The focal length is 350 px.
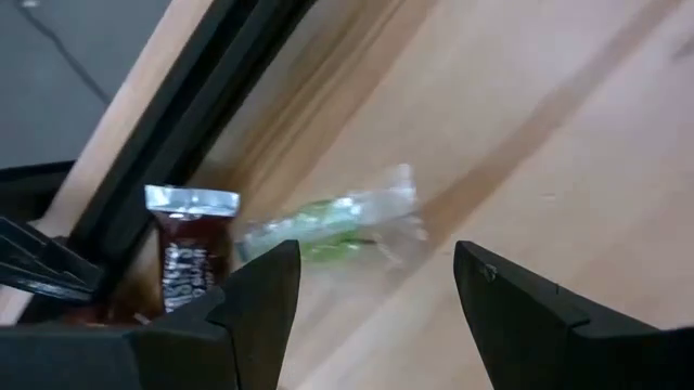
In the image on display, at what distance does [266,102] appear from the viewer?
0.14 m

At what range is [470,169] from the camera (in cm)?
12.9

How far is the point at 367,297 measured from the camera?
0.475 ft

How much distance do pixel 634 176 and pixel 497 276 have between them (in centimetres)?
8.0

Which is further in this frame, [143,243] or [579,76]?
[143,243]

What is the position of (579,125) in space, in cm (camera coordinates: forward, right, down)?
(12.0, 8.0, -2.5)

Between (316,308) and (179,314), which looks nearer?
(179,314)

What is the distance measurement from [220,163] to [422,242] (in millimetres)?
87

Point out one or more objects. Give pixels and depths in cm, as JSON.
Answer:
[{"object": "light green wrapped candy", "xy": [337, 221], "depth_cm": 14.0}, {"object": "maroon-brown candy", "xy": [191, 255], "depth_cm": 14.1}]

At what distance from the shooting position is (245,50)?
12.3 centimetres

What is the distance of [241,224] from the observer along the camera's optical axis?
0.15 m

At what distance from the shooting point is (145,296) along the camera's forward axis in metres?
0.16

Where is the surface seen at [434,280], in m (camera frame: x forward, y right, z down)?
(0.139, 0.034, 0.033)

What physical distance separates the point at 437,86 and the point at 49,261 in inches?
6.26

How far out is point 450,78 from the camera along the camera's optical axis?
12.4cm

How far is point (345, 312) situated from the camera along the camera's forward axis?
0.485ft

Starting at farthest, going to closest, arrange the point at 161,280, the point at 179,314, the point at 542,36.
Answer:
1. the point at 161,280
2. the point at 542,36
3. the point at 179,314

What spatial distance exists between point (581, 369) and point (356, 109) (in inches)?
4.01
